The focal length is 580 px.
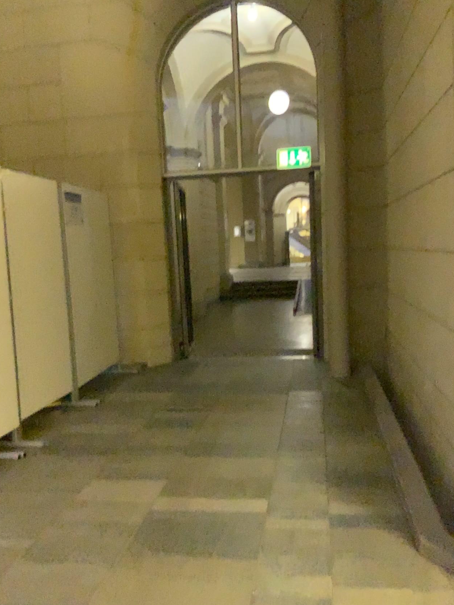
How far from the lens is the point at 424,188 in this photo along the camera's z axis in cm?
330

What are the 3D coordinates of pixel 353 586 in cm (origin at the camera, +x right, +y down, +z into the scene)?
(48, 109, 220)

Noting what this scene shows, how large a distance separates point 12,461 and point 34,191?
207 cm

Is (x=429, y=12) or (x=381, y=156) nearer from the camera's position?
(x=429, y=12)

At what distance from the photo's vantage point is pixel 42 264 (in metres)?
4.56

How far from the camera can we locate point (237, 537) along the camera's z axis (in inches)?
102

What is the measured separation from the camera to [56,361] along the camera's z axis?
15.8 ft

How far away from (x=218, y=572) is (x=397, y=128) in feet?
10.6

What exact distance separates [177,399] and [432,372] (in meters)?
2.44

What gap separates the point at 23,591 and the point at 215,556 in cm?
78

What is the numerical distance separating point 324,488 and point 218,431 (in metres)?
1.18

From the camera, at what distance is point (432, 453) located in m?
3.13

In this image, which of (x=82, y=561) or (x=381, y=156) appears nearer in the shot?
(x=82, y=561)

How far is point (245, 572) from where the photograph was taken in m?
2.32

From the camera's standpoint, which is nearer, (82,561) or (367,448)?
(82,561)

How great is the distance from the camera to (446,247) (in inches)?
105

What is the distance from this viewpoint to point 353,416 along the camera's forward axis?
443 centimetres

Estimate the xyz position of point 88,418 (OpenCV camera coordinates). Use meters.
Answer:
(-1.09, 0.91, 4.53)

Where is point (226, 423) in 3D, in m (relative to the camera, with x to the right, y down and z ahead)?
(0.00, 0.90, 4.27)

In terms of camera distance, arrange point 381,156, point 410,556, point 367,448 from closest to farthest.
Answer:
point 410,556 → point 367,448 → point 381,156

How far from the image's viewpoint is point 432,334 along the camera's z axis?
3140 mm

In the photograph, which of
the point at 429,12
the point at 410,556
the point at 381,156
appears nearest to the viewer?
the point at 410,556

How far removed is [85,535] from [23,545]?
0.28 metres
